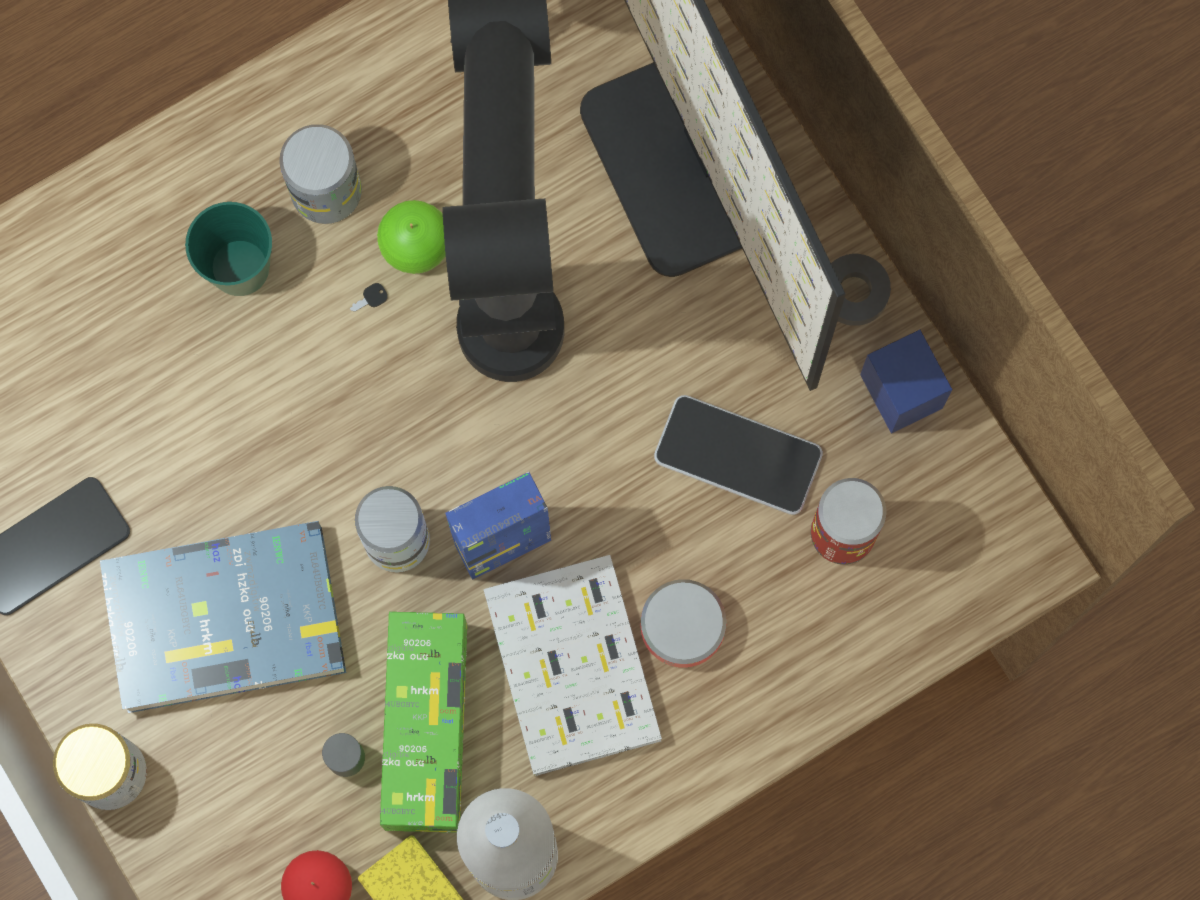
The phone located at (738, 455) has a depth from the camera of 2.95 meters.
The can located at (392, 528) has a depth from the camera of 2.82 meters.
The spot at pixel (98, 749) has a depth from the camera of 2.79 meters.
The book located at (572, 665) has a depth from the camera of 2.90 meters.
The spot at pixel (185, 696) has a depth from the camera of 2.88 meters.
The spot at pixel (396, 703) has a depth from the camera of 2.84 meters.
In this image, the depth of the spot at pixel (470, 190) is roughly 2.58 meters.
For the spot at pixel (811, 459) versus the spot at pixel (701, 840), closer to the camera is the spot at pixel (811, 459).
